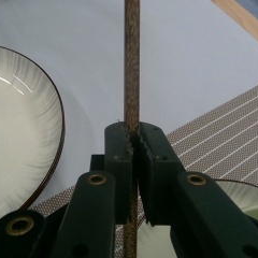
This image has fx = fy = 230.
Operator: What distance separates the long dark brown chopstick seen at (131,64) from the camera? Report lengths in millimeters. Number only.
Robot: 87
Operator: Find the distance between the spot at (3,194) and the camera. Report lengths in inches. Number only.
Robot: 6.8
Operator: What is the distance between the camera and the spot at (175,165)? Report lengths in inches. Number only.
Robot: 2.9
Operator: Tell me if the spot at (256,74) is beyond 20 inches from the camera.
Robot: nope
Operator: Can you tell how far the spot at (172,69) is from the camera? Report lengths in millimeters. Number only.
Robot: 295
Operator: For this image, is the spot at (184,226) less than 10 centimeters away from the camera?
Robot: yep
